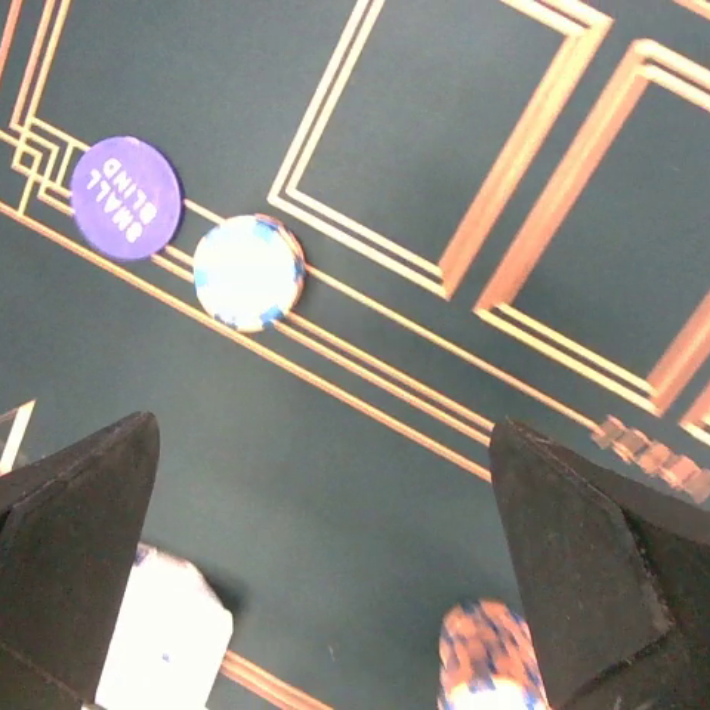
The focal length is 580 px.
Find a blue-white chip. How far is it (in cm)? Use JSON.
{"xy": [247, 259], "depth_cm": 21.4}
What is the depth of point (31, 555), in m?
0.086
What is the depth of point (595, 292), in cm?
21.6
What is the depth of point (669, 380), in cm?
22.0
